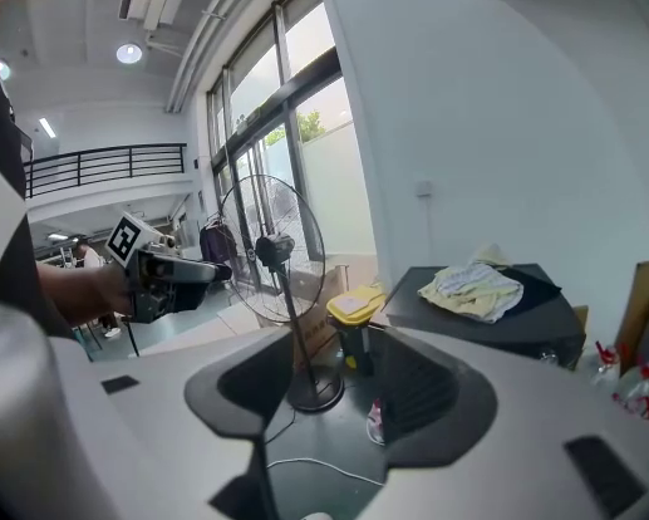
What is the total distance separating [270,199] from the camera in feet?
7.870

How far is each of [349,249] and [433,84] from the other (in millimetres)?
1543

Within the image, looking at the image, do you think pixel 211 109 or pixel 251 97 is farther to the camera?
pixel 211 109

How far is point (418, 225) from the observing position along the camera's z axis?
1062mm

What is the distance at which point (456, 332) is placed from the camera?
41.3 centimetres

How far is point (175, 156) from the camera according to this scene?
364.6 cm

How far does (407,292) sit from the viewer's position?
69.0cm

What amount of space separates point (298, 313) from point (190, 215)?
4573 millimetres

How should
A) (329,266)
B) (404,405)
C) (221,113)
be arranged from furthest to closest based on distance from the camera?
(221,113), (329,266), (404,405)

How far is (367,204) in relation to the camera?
5.294 ft

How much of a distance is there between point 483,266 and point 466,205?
491 millimetres

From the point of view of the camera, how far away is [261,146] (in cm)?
235.4

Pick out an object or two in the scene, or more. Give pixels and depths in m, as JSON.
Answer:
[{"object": "machine", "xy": [506, 317], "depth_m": 0.377}]

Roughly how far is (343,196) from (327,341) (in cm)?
136.7

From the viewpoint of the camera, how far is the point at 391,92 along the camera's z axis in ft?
2.843

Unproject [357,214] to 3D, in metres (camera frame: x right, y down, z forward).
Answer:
(0.306, -0.429, 1.720)

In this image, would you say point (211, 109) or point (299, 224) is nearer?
point (299, 224)

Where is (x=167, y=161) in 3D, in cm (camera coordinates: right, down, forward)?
(-392.4, -227.9, 354.6)
